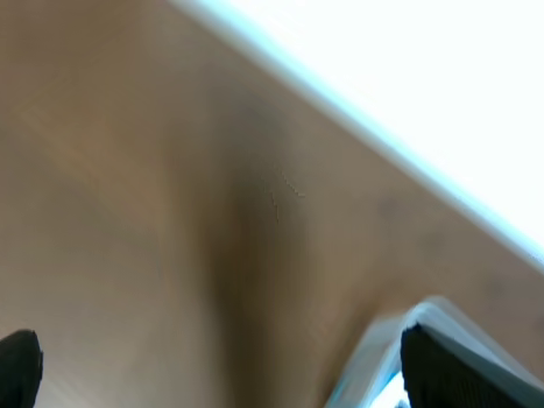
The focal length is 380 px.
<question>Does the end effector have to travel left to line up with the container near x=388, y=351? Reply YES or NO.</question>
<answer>NO</answer>
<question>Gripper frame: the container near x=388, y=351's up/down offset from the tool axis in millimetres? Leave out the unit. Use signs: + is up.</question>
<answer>-222</answer>
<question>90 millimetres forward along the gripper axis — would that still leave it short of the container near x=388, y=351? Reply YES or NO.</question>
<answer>YES</answer>
